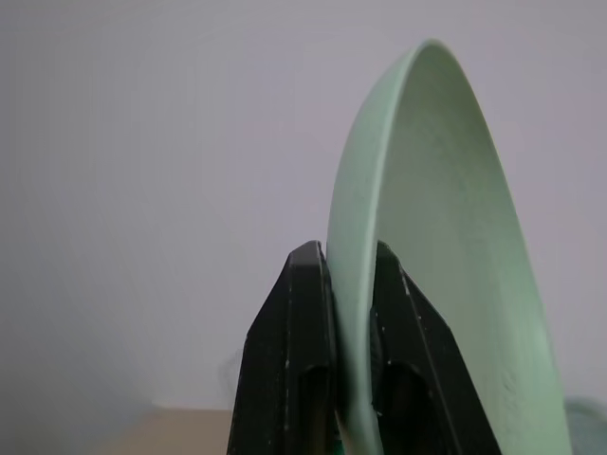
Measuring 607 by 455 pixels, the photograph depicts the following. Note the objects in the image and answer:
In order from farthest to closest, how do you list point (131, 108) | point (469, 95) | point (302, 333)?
1. point (131, 108)
2. point (469, 95)
3. point (302, 333)

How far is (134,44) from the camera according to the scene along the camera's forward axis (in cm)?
74.0

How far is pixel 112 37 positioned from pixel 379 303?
0.882 m

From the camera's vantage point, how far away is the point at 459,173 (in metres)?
0.177

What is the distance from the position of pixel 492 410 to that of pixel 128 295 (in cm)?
78.9

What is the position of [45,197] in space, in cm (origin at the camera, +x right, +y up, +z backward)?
(-60.5, 7.2, -88.2)

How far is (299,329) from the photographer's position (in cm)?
6.2

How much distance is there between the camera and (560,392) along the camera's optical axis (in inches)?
7.36

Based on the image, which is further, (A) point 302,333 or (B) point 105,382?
(B) point 105,382

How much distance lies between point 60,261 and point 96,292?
13.8cm

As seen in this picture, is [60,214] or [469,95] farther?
[60,214]

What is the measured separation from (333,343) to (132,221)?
2.606 feet

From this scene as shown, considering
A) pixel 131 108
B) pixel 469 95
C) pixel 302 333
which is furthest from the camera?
pixel 131 108

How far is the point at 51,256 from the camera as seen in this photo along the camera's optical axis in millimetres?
913

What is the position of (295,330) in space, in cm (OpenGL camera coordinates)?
(0.0, -1.7, -6.2)

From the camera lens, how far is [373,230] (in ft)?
0.224

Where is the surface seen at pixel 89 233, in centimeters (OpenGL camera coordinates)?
(-46.7, -1.4, -83.1)

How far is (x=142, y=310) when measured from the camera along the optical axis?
79.9cm

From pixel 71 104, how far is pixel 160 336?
53.3cm

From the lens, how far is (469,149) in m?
0.176

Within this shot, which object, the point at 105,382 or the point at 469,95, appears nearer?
the point at 469,95

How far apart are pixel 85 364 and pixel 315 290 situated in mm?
1064

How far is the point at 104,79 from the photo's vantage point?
0.762 m
